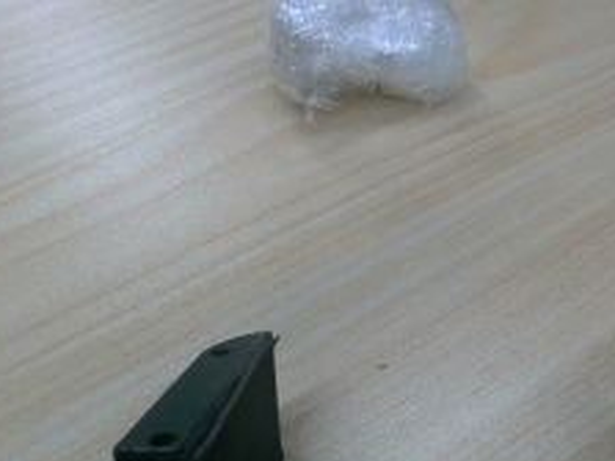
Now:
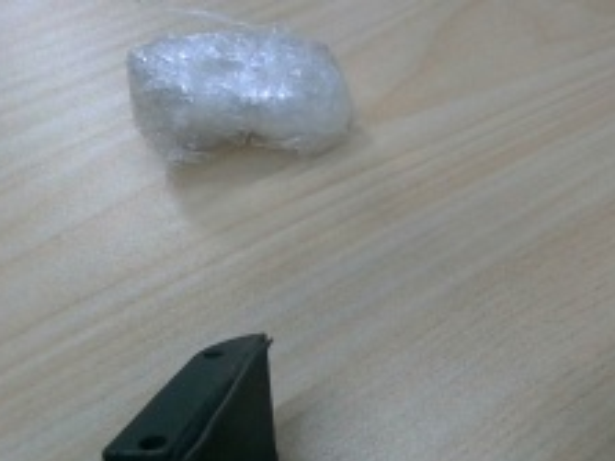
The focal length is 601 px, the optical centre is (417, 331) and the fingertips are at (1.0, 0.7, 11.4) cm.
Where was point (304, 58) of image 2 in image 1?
[434, 12]
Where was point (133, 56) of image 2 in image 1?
[277, 7]
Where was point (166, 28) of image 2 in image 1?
out of view
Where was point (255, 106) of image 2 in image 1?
[387, 56]
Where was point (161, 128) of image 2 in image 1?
[301, 73]
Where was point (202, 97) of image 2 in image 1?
[341, 46]
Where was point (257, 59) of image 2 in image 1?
[391, 12]
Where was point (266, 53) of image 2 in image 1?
[399, 7]
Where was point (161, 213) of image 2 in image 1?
[293, 157]
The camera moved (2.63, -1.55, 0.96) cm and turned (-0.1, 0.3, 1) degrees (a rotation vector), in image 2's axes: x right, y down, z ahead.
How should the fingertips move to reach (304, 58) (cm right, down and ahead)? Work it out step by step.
Match in image 1: (434, 12)
Lens distortion: small
Corrected for the turn = (434, 12) rotated by (0.1, -0.3, -1) degrees = (425, 10)
Parallax in x = 425 - 304 = 121 px
Pixels from centre = 425 - 417 = 8 px
Depth = (focal length × move right - pixels from centre × move ahead) / parallax = (601 × 2.63 - 8 × 0.96) / 121 = (1580.63 - 7.68) / 121 = 1572.95 / 121 = 13.0 cm
Right of the camera = (x - centre x) × depth / focal length = (304 - 417) × 13.0 / 601 = -2.4 cm
Down from the camera = (y - centre y) × depth / focal length = (58 - 331) × 13.0 / 601 = -5.9 cm
Offset = (right, down, depth) - fingertips = (-2.4, -5.9, 13.0) - (1.0, 0.7, 11.4) = (-3.4, -6.6, 1.6) cm
Would closing now pinch that exact spot? no
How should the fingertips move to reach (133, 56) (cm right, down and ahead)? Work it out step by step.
Match in image 1: (277, 7)
Lens distortion: small
Corrected for the turn = (277, 7) rotated by (0.1, -0.3, -1) degrees = (268, 8)
Parallax in x = 268 - 133 = 135 px
Pixels from centre = 268 - 417 = -149 px
Depth = (focal length × move right - pixels from centre × move ahead) / parallax = (601 × 2.63 - (-149) × 0.96) / 135 = (1580.63 - (-143.04)) / 135 = 1723.67 / 135 = 12.8 cm
Right of the camera = (x - centre x) × depth / focal length = (133 - 417) × 12.8 / 601 = -6.0 cm
Down from the camera = (y - centre y) × depth / focal length = (56 - 331) × 12.8 / 601 = -5.9 cm
Offset = (right, down, depth) - fingertips = (-6.0, -5.9, 12.8) - (1.0, 0.7, 11.4) = (-7.0, -6.6, 1.4) cm
Would closing now pinch that exact spot? no
